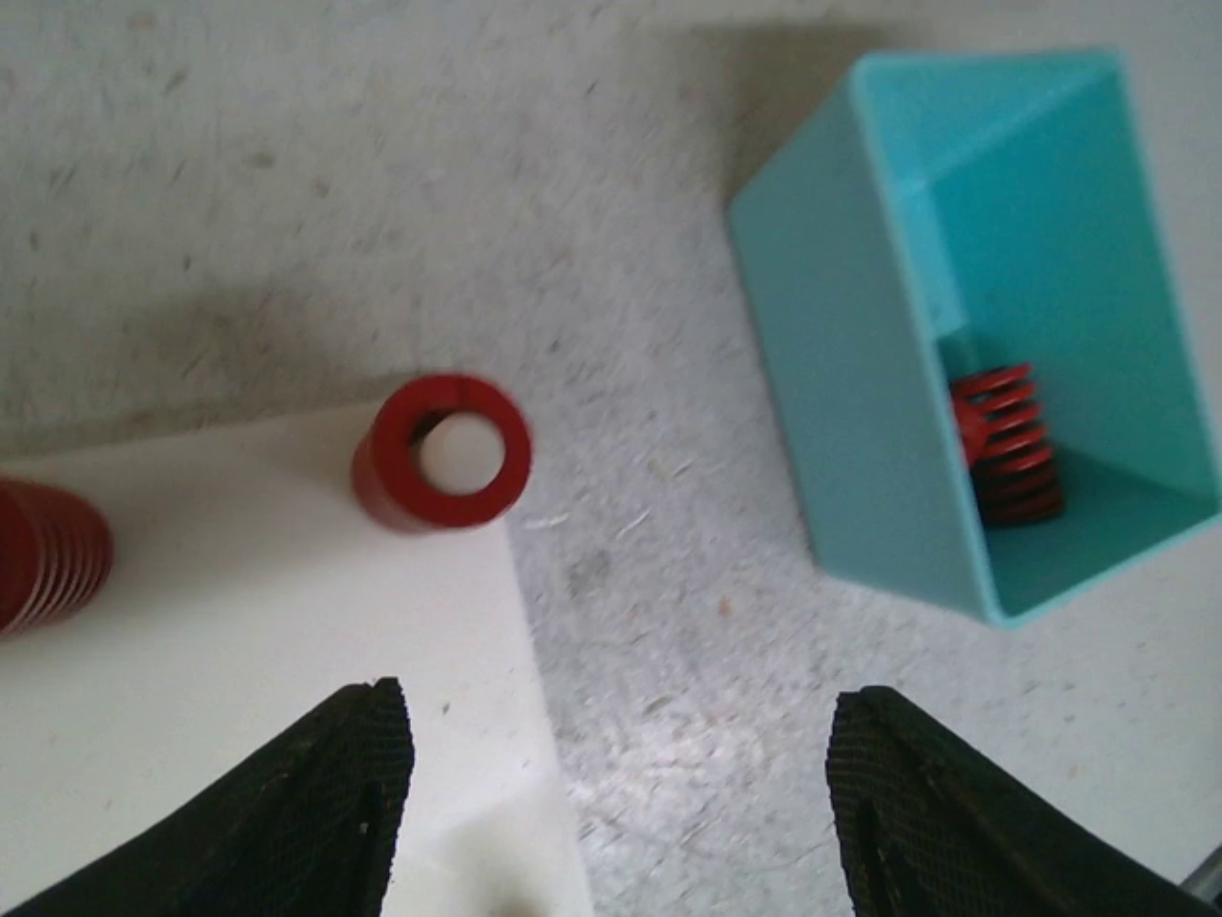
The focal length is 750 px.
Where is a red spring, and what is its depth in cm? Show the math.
Pixel: (1005, 442)
Opposite edges: (989, 370), (1028, 524)
Span in pixels = √((1028 − 989)² + (524 − 370)²) = 159 px
True span ≈ 5.4 cm
Distance = focal length × true span ÷ span in pixels = 750 × 5.4 ÷ 159 = 25.5 cm
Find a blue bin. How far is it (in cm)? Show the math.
Pixel: (858, 383)
Opposite edges: (901, 55), (1040, 609)
Span in pixels = √((1040 − 901)² + (609 − 55)²) = 571 px
True span ≈ 14.2 cm
Distance = focal length × true span ÷ span in pixels = 750 × 14.2 ÷ 571 = 18.7 cm
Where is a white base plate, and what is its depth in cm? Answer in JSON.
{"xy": [249, 631], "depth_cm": 16.5}
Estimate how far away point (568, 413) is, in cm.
21.6
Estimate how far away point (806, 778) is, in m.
0.239
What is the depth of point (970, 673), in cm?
27.2
